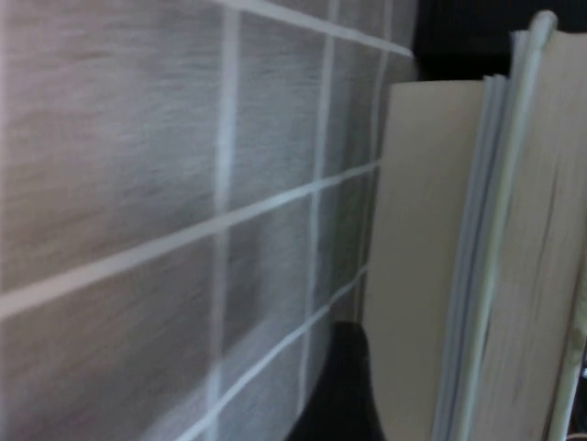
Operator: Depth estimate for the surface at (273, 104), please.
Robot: 12.8 centimeters
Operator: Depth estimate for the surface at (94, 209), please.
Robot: 8.6 centimeters
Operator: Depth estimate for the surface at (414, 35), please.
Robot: 21.6 centimeters
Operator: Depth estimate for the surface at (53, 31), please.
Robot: 7.6 centimeters
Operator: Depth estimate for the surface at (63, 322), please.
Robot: 8.4 centimeters
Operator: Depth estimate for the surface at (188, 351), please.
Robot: 11.3 centimeters
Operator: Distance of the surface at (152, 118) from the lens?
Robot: 9.6 centimeters
